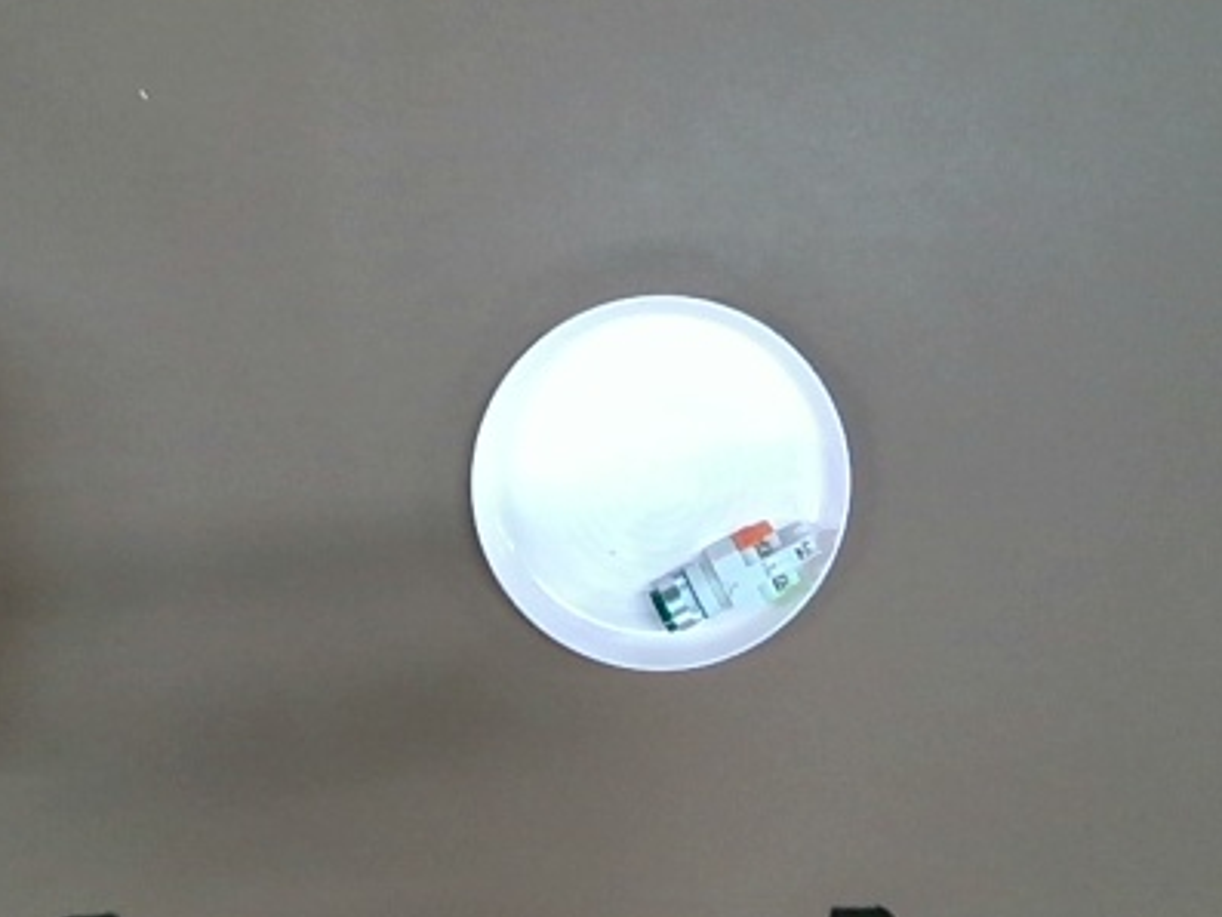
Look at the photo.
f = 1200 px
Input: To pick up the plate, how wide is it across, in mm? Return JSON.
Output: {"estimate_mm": 179}
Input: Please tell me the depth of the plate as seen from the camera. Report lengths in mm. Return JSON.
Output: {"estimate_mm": 572}
